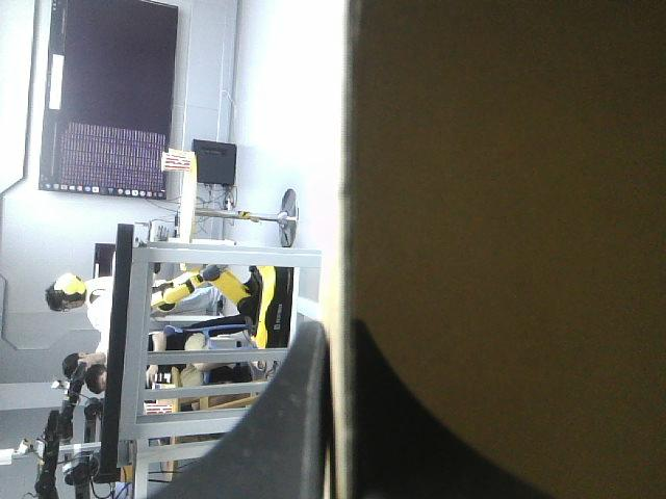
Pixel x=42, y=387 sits 4895 mm from the camera.
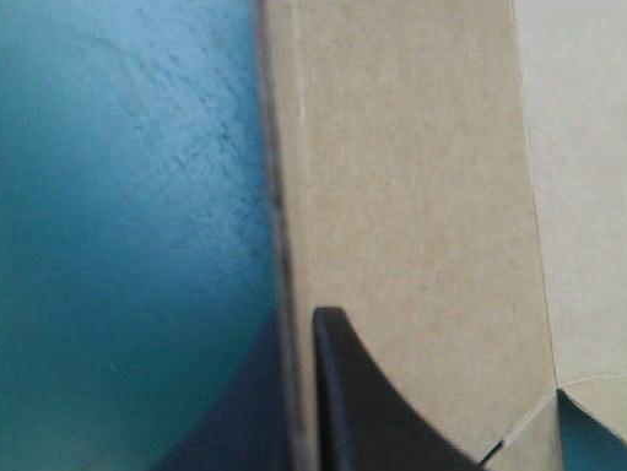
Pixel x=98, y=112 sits 319 mm from the camera.
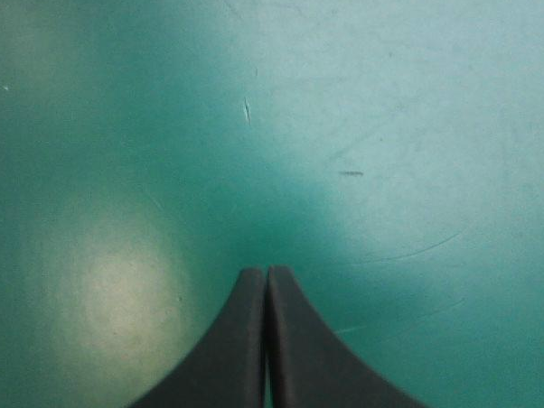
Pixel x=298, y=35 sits 183 mm from the camera.
